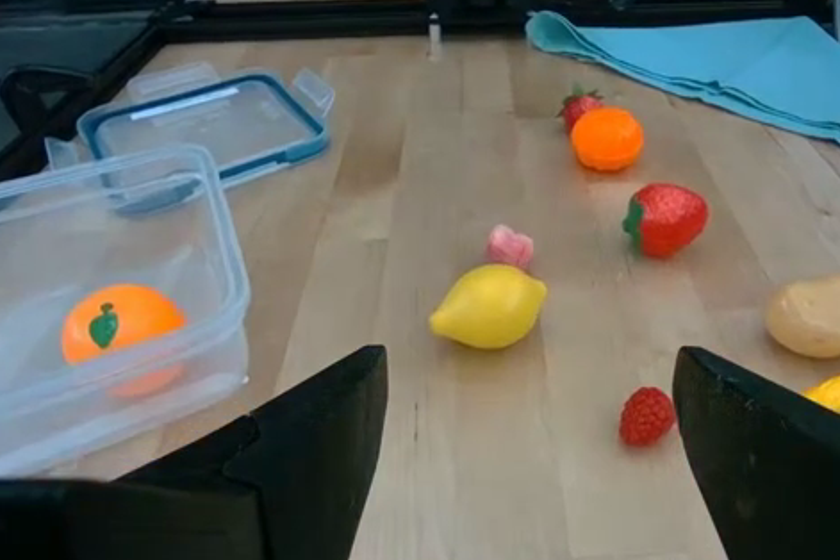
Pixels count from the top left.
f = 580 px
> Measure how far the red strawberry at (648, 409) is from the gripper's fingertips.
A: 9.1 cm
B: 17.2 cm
B
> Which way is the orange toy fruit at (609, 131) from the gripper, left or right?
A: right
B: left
A
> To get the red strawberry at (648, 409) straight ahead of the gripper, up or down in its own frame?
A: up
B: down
B
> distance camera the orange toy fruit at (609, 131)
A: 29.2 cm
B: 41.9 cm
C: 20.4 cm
B
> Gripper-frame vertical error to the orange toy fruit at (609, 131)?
0.9 cm up
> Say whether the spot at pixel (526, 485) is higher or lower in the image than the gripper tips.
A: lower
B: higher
A
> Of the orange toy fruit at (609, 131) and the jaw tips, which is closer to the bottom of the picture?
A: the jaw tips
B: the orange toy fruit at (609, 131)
A
